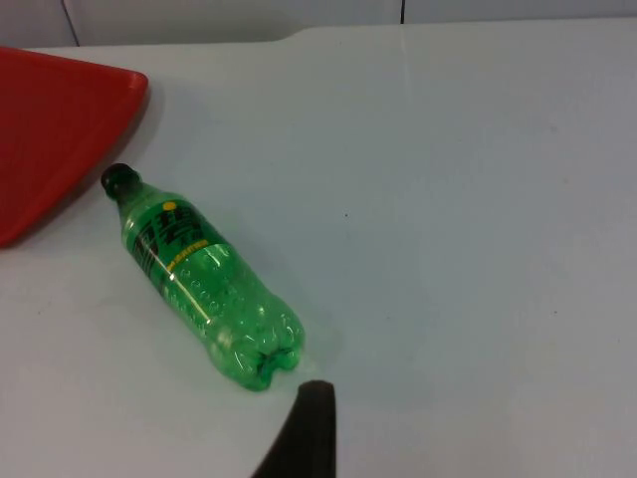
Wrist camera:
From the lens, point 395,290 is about 478 mm away.
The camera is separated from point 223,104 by 640 mm.
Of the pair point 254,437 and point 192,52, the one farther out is point 192,52.
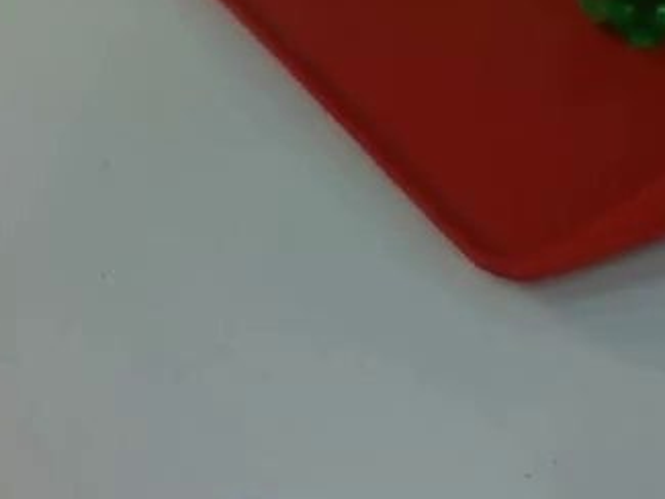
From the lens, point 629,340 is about 454 mm away.
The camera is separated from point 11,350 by 483 mm.
